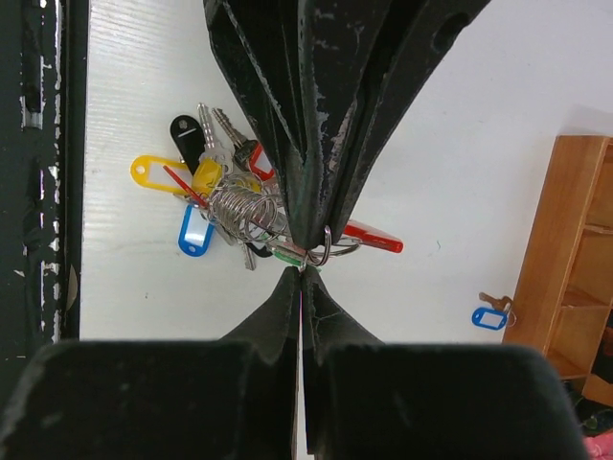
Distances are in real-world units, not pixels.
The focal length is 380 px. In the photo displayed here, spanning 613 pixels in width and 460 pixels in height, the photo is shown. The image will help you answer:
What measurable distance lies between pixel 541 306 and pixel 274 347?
408 millimetres

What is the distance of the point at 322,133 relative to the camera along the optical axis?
0.091m

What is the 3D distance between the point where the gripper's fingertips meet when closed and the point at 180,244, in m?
0.158

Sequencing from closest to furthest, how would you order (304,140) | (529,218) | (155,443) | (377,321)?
(155,443) < (304,140) < (377,321) < (529,218)

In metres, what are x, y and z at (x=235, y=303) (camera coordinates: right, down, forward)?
(-0.059, 0.059, 0.307)

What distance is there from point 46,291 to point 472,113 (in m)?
0.375

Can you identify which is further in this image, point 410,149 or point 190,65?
point 410,149

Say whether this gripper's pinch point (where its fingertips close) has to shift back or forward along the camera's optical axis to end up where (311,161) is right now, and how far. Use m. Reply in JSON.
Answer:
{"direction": "back", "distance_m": 0.050}

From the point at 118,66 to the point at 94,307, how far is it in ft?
0.552

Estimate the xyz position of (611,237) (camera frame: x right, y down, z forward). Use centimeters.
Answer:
(33.3, 0.6, 40.4)

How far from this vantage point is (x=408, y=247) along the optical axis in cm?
35.3

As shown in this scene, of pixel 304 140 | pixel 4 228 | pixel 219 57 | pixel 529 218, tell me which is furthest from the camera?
pixel 529 218

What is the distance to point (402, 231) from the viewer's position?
347 millimetres

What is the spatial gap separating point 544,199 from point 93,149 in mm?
420

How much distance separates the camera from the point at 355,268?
1.111 ft

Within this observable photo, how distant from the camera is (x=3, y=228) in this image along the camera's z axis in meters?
0.238

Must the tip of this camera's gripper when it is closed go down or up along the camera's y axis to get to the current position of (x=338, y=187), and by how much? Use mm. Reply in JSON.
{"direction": "up", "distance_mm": 30}

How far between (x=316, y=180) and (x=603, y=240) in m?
0.450

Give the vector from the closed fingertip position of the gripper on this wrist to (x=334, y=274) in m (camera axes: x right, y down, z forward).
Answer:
(0.027, 0.022, 0.183)

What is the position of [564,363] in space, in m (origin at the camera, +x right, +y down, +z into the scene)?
(0.303, 0.155, 0.433)

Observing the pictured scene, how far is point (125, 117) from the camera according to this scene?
9.81 inches

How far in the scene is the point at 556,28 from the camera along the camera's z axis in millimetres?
352

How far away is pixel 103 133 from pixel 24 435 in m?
0.259

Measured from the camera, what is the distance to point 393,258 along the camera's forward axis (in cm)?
35.0

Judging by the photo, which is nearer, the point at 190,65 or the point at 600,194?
the point at 190,65

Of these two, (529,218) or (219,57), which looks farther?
(529,218)

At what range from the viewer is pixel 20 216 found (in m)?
0.240
